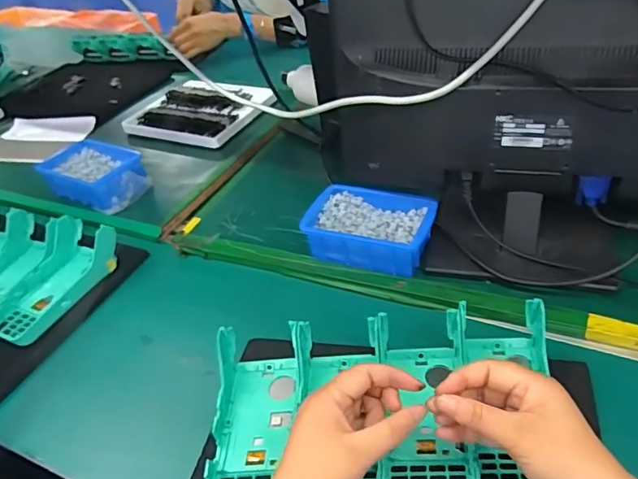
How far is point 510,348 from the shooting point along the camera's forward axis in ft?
1.53

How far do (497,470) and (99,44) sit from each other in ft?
4.34

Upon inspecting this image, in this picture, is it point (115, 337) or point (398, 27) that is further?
point (115, 337)

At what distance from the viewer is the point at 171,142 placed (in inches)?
36.10

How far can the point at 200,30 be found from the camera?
1.22 metres

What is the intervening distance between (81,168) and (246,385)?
0.51 m

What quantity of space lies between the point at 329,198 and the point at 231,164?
0.28 metres

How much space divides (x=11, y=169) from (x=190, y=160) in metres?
0.44

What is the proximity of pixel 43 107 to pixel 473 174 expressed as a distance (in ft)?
3.24

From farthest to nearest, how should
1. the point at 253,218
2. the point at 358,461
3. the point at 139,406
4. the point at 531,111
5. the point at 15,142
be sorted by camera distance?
the point at 15,142 > the point at 253,218 > the point at 139,406 > the point at 531,111 > the point at 358,461

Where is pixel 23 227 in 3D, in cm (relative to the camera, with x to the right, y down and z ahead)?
(-40.6, -1.6, 72.5)

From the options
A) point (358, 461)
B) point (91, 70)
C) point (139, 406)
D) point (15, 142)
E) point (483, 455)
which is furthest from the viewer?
point (91, 70)

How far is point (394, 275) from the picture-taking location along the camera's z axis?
0.56 metres

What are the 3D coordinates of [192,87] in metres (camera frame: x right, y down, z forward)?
(-0.250, -0.304, 1.026)

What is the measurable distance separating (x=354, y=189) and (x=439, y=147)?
13.8 cm

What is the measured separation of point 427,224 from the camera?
1.825 ft

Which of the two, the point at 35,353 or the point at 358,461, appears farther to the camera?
the point at 35,353

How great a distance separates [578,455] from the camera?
0.944 feet

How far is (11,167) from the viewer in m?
1.06

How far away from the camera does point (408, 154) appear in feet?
1.83

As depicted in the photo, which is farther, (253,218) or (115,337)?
(253,218)

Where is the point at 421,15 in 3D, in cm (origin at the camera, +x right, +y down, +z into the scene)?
(10.4, -22.5, 49.5)

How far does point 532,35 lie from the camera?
46.5 cm
